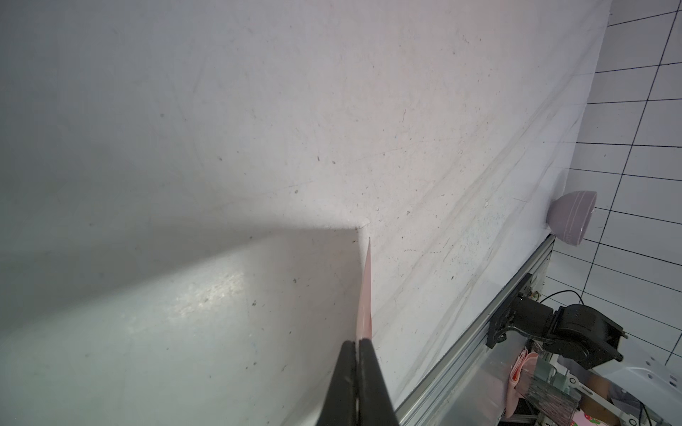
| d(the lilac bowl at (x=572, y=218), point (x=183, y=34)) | 67 centimeters |
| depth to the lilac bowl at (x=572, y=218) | 50 centimeters |
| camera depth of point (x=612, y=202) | 55 centimeters |
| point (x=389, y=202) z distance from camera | 17 centimeters |
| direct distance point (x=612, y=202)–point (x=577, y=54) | 35 centimeters |
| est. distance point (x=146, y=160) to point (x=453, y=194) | 23 centimeters |
